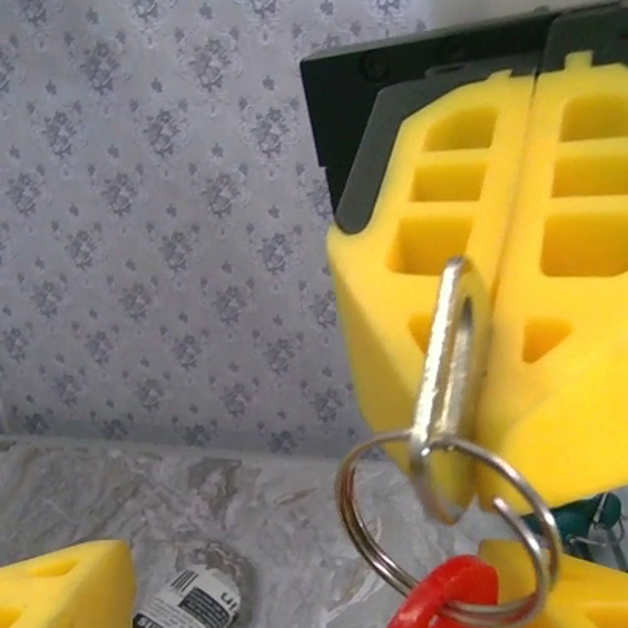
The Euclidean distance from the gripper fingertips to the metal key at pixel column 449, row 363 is 5.1 cm.
